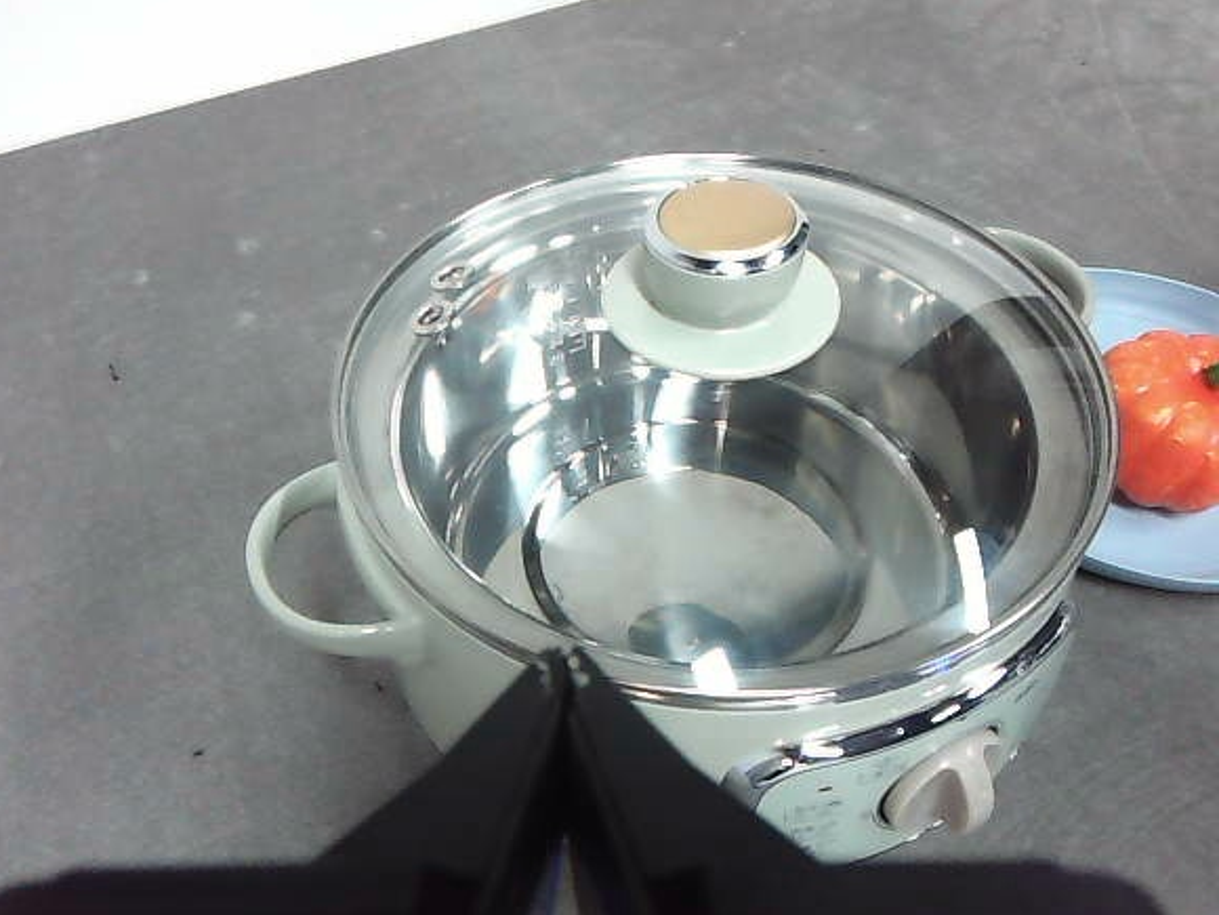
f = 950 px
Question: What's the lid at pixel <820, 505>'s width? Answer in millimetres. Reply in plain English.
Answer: The lid at pixel <820, 505> measures 231 millimetres across.

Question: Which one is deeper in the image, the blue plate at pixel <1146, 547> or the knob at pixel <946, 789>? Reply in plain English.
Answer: Of the knob at pixel <946, 789> and the blue plate at pixel <1146, 547>, the more distant from the viewpoint is the blue plate.

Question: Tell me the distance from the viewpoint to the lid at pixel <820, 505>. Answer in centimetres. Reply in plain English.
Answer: Along the camera's viewing axis, the lid at pixel <820, 505> is 38.2 centimetres out.

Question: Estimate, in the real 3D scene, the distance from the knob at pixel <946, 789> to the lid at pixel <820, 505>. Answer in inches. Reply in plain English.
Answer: The estimated distance from the lid at pixel <820, 505> to the knob at pixel <946, 789> is 5.5 inches.

